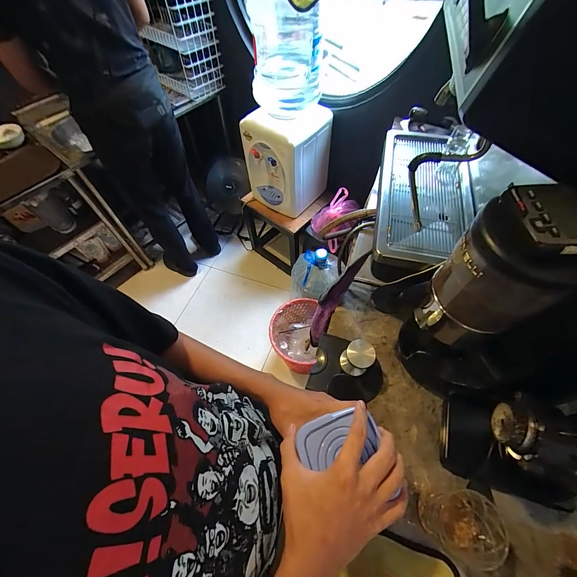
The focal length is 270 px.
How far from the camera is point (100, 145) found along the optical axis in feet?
3.601

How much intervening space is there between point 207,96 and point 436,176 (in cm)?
127.6

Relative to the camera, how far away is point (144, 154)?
114.1 centimetres

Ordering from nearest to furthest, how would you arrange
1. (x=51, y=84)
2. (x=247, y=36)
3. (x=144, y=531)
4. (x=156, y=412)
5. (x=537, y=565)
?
1. (x=144, y=531)
2. (x=156, y=412)
3. (x=537, y=565)
4. (x=51, y=84)
5. (x=247, y=36)

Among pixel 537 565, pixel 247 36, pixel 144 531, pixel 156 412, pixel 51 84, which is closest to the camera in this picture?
pixel 144 531

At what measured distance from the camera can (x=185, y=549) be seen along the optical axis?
188 millimetres

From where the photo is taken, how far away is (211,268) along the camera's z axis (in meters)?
1.847

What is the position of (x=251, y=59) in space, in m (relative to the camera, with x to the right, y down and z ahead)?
(-0.150, -0.941, 1.130)

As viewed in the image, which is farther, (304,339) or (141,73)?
(304,339)

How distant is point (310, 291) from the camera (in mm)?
1329

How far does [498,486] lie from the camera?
460 mm

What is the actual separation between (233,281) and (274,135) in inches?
38.03

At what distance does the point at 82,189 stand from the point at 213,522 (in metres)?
1.540

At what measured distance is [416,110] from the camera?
2.731ft

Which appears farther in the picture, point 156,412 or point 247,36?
point 247,36

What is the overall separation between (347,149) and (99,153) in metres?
1.101

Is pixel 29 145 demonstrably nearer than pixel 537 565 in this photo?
No

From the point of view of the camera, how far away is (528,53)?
0.805ft

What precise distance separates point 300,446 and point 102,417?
9.16 inches

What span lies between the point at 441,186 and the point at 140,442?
0.670 meters

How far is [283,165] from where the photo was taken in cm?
121.3

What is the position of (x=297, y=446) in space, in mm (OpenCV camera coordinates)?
(11, 188, 326)

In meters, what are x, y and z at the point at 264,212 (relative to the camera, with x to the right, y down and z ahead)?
(-0.133, -0.417, 1.510)
